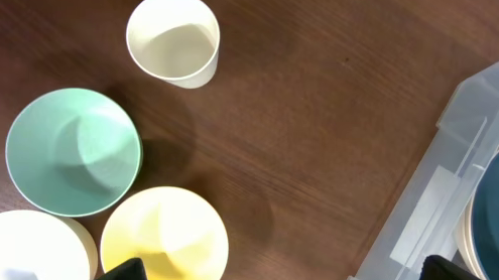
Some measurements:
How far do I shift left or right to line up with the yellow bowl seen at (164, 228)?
Maybe 13.5 cm left.

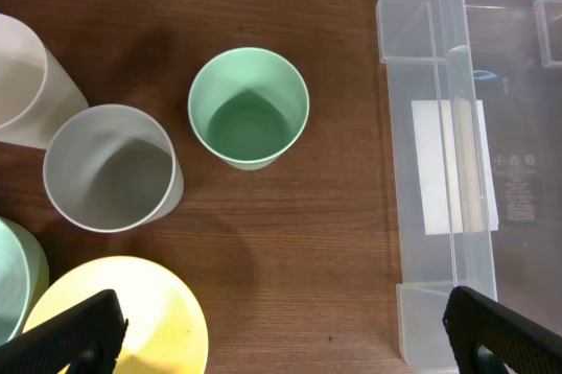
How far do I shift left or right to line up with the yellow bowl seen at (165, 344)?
Maybe 9.7 cm left.

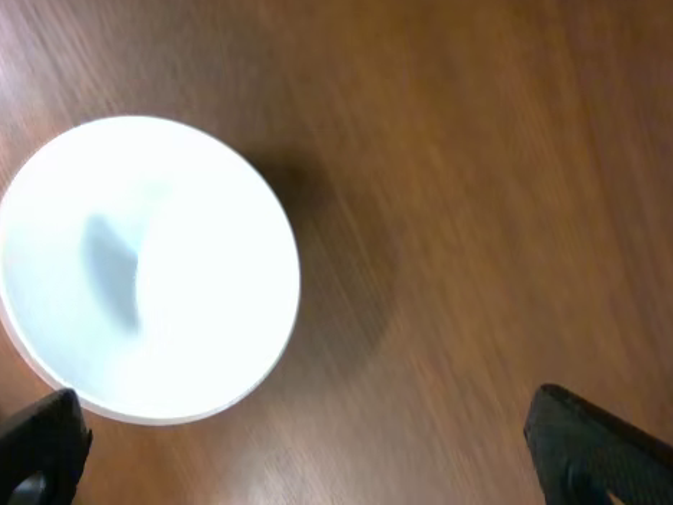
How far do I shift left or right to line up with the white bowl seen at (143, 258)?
Maybe 8.0 cm left.

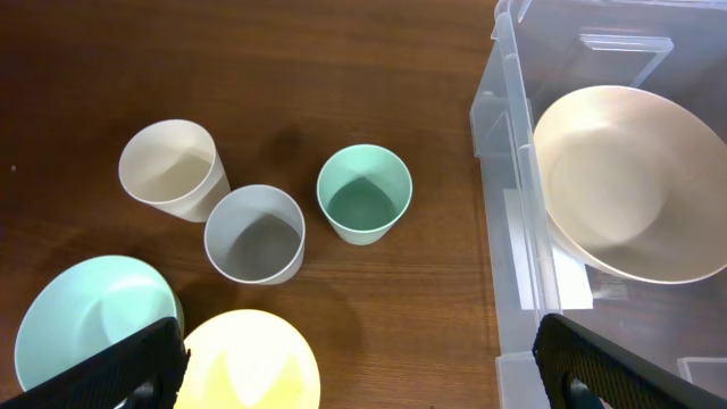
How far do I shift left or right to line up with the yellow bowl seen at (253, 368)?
Maybe 9.7 cm left.

